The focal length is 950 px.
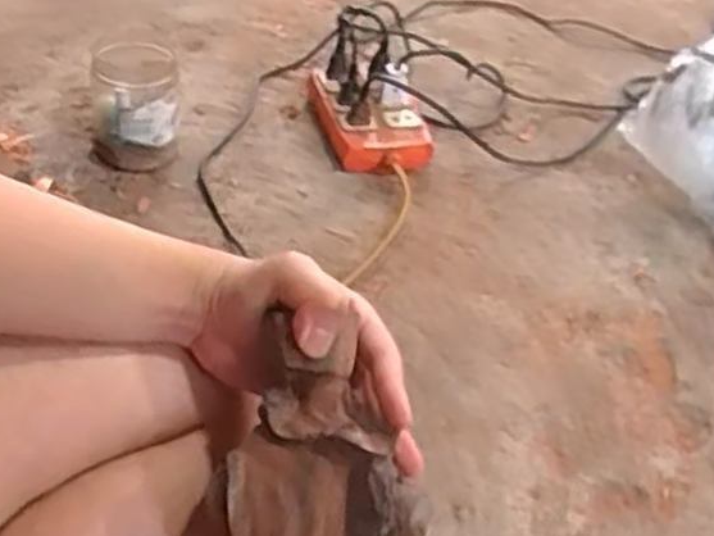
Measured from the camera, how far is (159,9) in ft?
4.09

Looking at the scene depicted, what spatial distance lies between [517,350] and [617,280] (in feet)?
0.52

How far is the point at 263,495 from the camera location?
0.45 metres

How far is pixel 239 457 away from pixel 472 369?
434 mm

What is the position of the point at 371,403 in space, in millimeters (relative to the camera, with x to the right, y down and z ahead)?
(7, 71, 487)

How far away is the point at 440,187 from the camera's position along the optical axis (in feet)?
3.50

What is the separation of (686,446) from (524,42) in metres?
0.69

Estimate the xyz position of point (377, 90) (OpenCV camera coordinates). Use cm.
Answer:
(2.0, -19.1, 106.8)

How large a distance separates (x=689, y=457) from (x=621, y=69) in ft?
2.09

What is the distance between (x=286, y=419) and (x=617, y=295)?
59.0cm

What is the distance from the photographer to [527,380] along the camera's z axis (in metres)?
0.88

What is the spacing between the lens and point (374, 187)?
104.6cm

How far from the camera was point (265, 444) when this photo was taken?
0.46 m

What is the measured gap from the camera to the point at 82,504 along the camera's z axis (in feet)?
1.57

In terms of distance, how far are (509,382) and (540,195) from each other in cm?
28.9

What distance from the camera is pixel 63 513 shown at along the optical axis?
47.4 cm

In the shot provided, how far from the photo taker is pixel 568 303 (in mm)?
954

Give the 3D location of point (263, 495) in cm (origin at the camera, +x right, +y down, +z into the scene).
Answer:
(-4.6, 11.2, 45.1)
